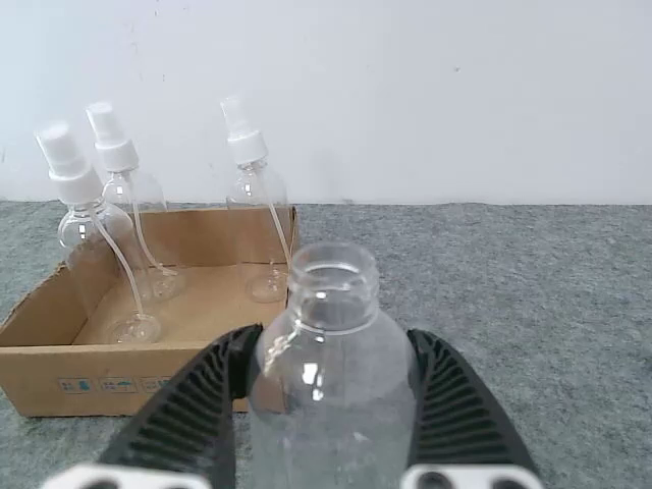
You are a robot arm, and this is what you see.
### Depth reading at point (x=471, y=439)?
The distance between the lens and point (x=471, y=439) is 8.5 centimetres.

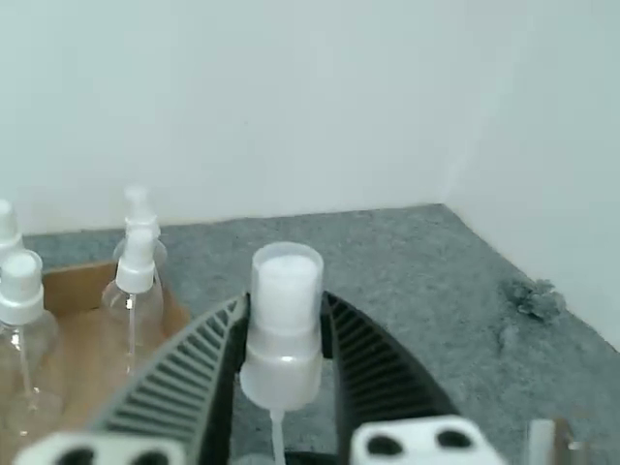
### Depth reading at point (x=233, y=188)?
The distance between the lens and point (x=233, y=188) is 53.9 centimetres.

